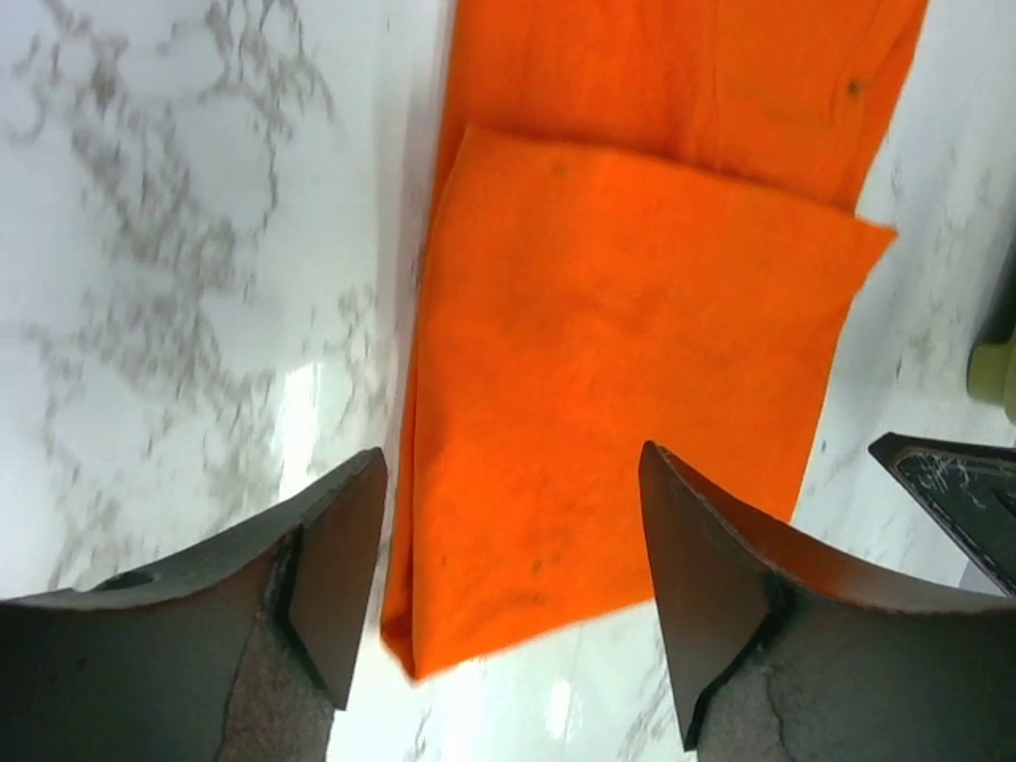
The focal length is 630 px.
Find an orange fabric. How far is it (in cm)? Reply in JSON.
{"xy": [619, 300], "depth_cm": 22.7}
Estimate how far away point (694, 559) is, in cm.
10.4
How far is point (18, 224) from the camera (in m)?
0.137
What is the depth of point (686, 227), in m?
0.235
